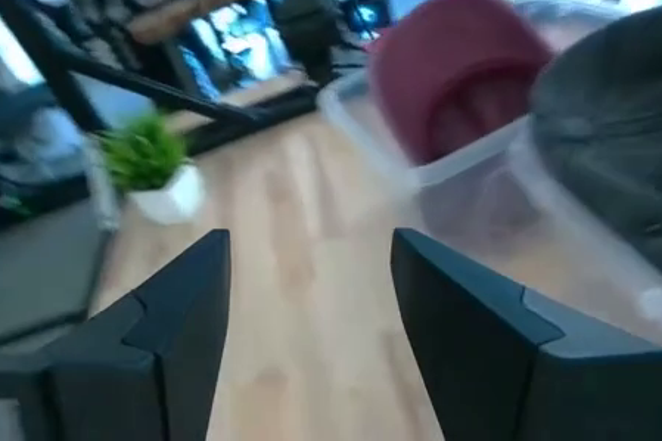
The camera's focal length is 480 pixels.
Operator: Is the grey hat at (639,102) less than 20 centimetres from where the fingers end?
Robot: no
